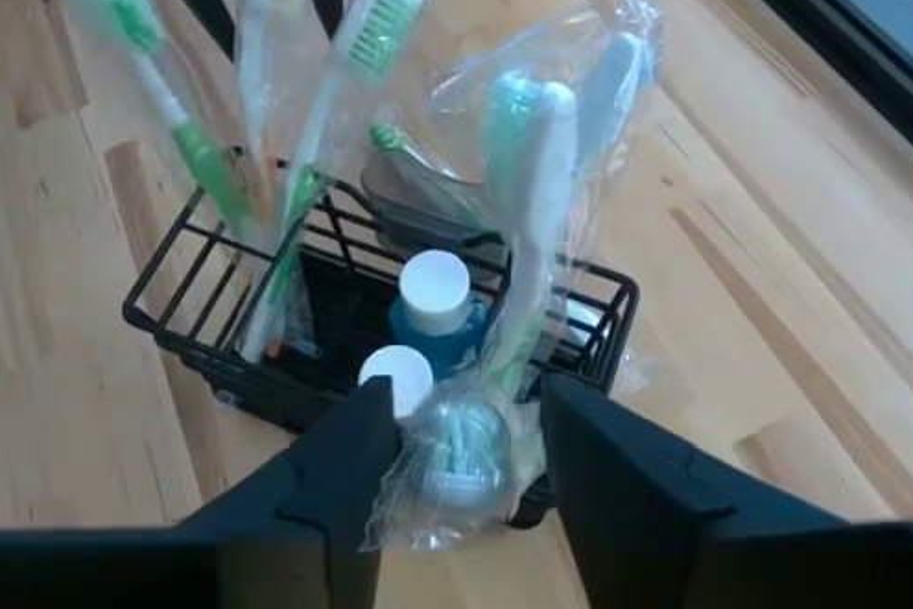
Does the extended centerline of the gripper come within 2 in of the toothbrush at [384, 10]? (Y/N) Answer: N.
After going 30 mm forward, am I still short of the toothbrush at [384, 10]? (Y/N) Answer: Y.
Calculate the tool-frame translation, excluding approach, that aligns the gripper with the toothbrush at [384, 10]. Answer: Left 0.8 in / up 2.8 in.
